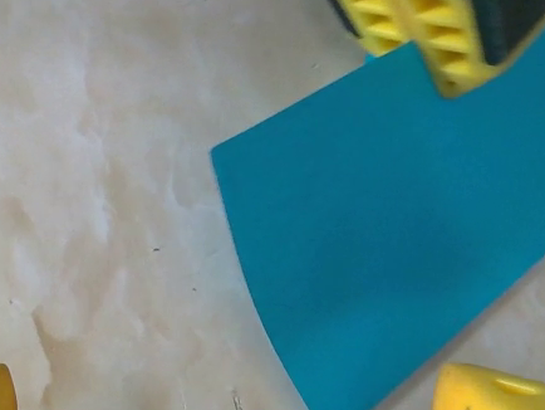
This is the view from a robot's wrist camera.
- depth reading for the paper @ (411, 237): 160 millimetres
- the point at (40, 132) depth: 144 millimetres
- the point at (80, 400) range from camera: 130 millimetres
